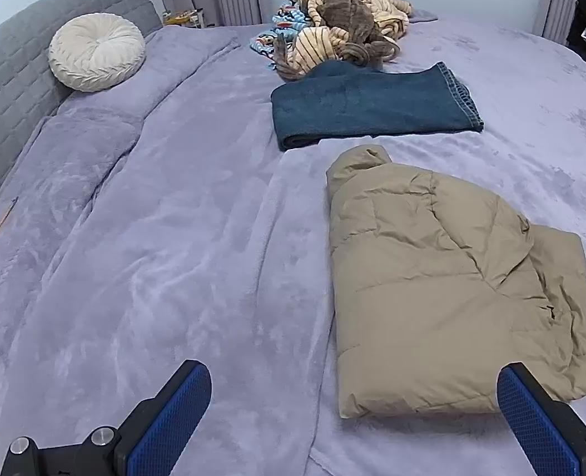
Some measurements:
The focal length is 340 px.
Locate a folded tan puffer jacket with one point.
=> <454, 285>
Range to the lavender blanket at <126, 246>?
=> Depth: 0.534 m.
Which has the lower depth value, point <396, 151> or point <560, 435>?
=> The nearer one is point <560, 435>.
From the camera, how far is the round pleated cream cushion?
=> Looks like 0.885 m.
